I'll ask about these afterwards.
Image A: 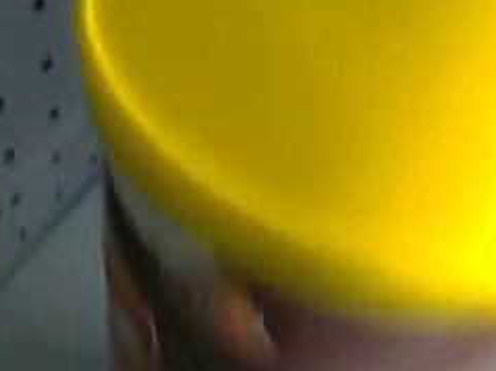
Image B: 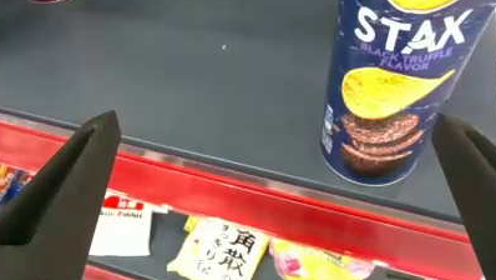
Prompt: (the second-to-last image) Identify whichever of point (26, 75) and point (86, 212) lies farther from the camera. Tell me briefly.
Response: Probably point (86, 212).

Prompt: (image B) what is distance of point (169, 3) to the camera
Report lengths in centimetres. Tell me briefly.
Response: About 40 centimetres.

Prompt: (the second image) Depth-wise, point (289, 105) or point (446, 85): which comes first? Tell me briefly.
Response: Point (446, 85) sits closer.

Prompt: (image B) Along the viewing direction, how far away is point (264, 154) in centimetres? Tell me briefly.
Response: Roughly 28 centimetres from the viewpoint.

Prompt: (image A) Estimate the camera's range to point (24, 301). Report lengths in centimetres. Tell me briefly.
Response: It's about 27 centimetres away.

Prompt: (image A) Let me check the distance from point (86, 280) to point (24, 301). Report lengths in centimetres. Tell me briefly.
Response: Somewhere around 3 centimetres.

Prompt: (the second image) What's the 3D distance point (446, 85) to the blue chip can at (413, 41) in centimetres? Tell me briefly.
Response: Around 4 centimetres.

